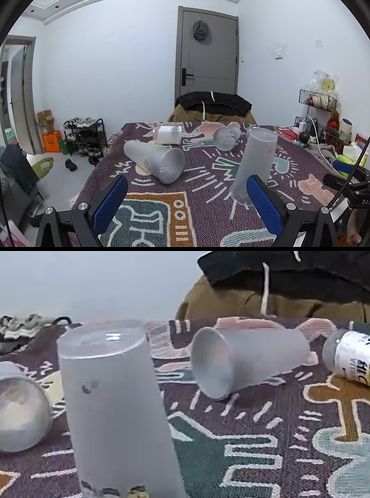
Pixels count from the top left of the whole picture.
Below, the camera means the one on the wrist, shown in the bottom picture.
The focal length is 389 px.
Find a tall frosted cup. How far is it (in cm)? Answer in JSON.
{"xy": [124, 445], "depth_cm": 23.0}
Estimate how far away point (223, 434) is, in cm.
39.7
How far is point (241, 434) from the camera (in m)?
0.39
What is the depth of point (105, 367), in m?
0.21
